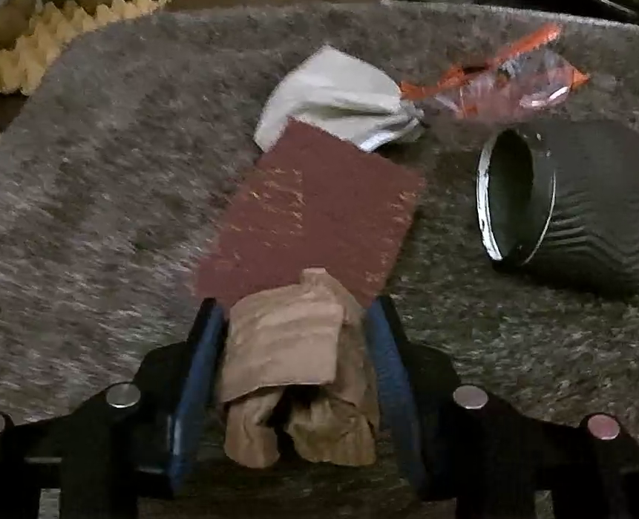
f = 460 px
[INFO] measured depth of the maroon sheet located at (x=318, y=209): 167 millimetres
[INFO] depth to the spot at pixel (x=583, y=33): 339 millimetres
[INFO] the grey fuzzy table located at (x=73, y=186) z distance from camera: 212 millimetres
